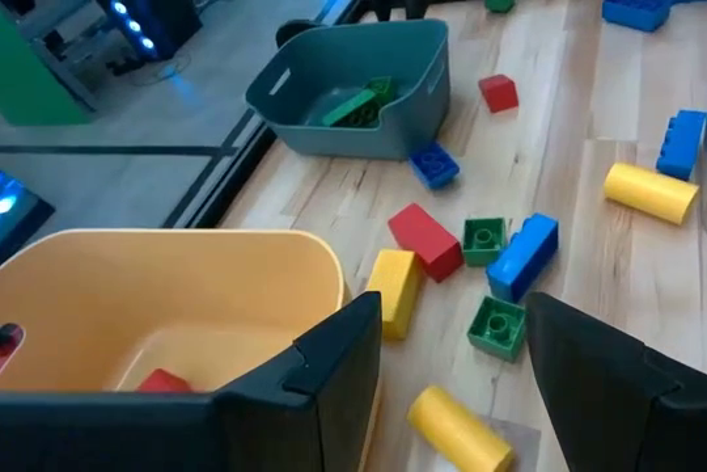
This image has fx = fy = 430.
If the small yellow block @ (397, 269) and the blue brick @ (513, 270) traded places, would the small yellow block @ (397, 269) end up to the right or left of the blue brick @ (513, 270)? right
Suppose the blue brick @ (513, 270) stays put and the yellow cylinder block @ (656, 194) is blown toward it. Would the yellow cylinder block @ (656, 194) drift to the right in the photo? no
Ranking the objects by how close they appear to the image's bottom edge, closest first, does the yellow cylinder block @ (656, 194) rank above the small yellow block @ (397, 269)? no
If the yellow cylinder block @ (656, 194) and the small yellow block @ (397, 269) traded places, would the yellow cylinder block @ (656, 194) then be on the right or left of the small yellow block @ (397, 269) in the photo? left
